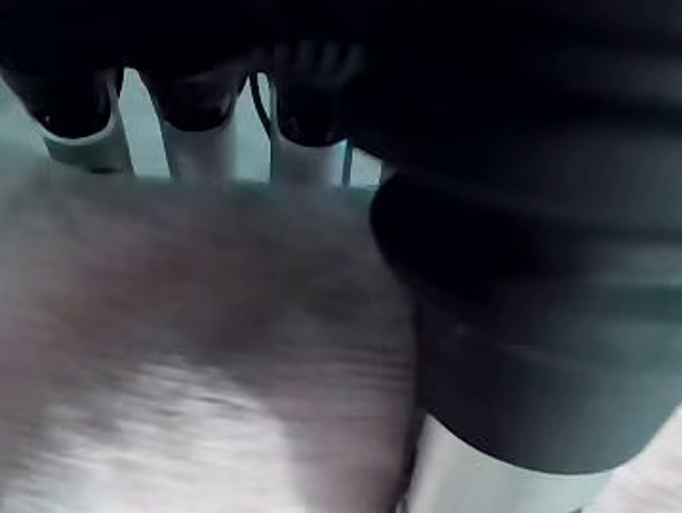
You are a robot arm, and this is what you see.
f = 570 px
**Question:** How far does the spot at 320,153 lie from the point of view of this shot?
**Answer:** 0.143 m

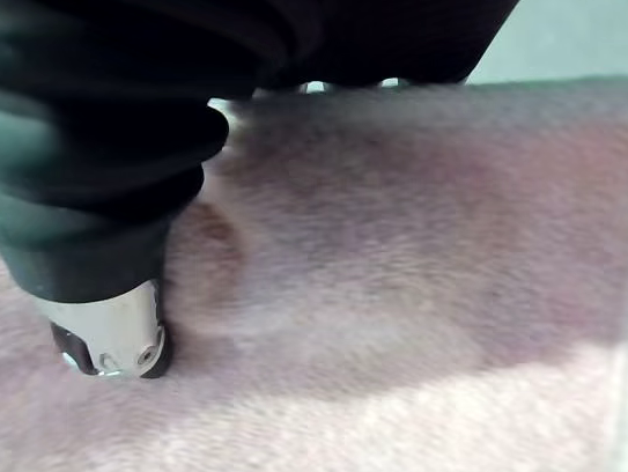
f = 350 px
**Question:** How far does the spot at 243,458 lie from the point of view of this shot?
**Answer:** 0.090 m

